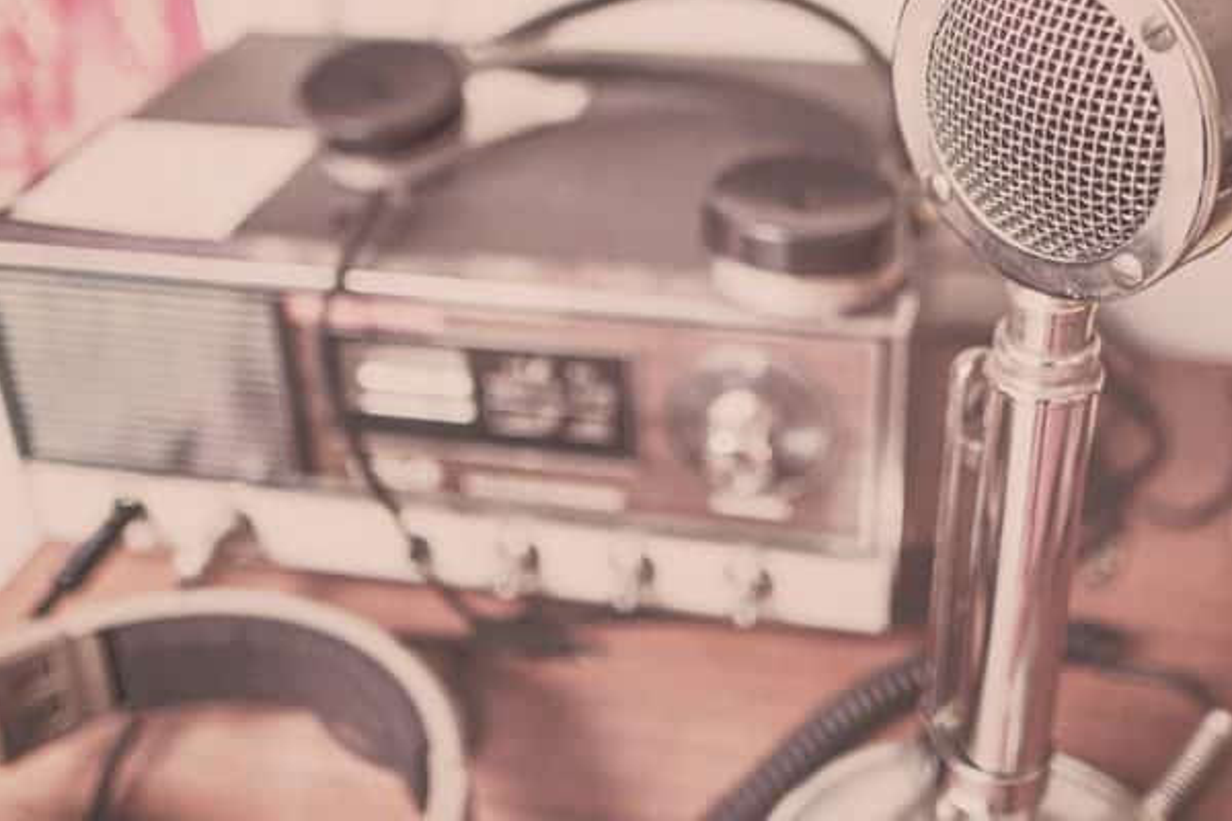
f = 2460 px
> What's the overall length of the radio faceplate?
approx. 181mm
> check: width of the radio dial at (750, 427) < 30mm? Answer yes or no.
no
> Estimate the distance from the camera to the metal radio housing.
approx. 758mm
> How far off is the radio speaker grille at (142, 374) from whoever took this picture?
approx. 786mm
